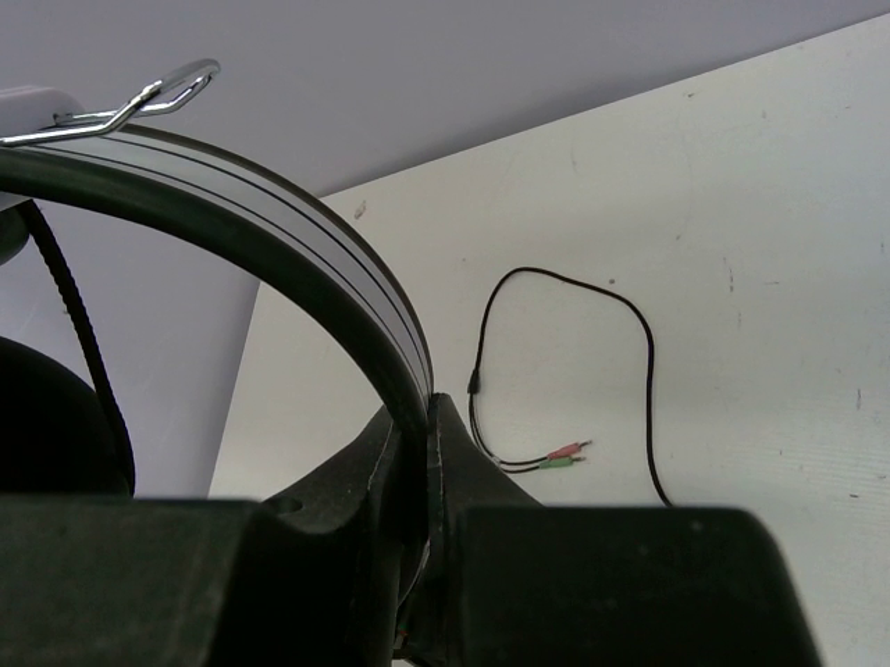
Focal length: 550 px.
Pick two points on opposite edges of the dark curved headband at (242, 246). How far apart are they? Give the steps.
Real span ≈ 8.0 cm
Endpoints: (71, 142), (429, 359)
Span in the image = sqrt((429 - 71)^2 + (359 - 142)^2) = 419 px
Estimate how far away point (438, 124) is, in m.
0.723
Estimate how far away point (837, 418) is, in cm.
39.7
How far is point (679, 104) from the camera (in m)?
0.556
